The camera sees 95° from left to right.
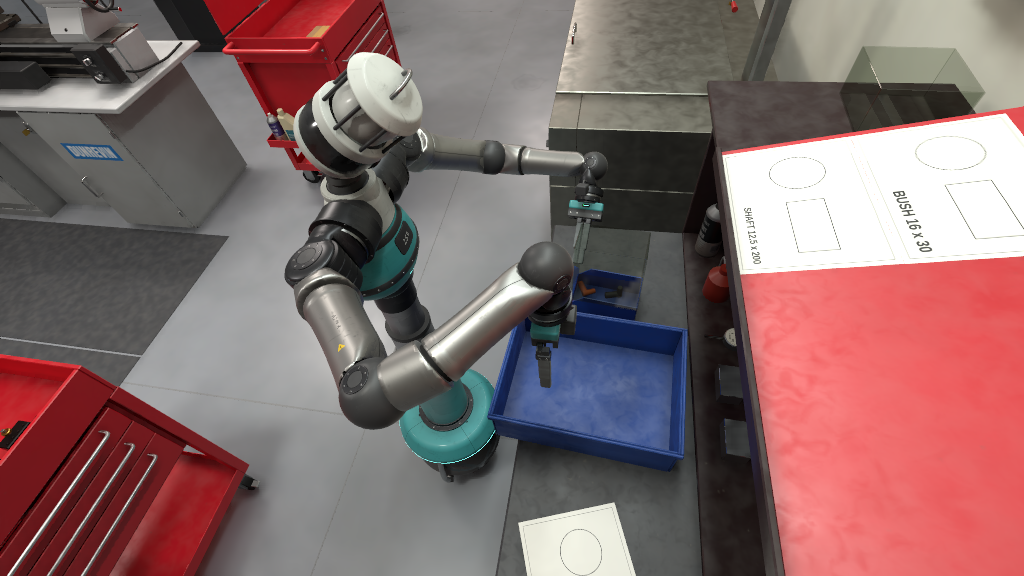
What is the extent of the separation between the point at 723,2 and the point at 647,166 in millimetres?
1060

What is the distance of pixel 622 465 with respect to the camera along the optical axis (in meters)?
1.049

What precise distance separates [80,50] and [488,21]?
3.208 meters

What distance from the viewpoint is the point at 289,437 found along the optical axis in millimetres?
2053

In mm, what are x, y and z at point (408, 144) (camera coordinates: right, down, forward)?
(-216, -300, 978)

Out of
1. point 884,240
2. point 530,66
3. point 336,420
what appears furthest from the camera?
point 530,66

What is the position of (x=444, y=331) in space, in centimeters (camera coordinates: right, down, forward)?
(-8.2, 5.3, 56.8)

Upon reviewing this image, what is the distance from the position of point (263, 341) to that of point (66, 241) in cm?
176.6

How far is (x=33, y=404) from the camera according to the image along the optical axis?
4.179ft

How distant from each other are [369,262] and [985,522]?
913 millimetres

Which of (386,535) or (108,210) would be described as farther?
(108,210)

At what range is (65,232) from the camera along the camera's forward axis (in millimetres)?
3025

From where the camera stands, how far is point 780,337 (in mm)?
643

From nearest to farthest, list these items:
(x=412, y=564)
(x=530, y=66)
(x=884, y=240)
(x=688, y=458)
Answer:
1. (x=884, y=240)
2. (x=688, y=458)
3. (x=412, y=564)
4. (x=530, y=66)

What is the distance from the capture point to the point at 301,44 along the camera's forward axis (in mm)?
2321

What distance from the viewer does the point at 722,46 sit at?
1.854 metres

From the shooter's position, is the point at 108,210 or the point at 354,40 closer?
the point at 354,40

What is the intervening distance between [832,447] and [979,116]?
2.126 feet

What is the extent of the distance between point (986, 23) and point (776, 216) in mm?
771

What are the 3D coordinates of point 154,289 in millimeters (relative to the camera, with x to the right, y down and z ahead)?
(-2027, 9, 2654)

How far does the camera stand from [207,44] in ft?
14.639

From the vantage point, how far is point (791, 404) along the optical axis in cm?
58.5

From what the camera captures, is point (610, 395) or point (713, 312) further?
point (713, 312)
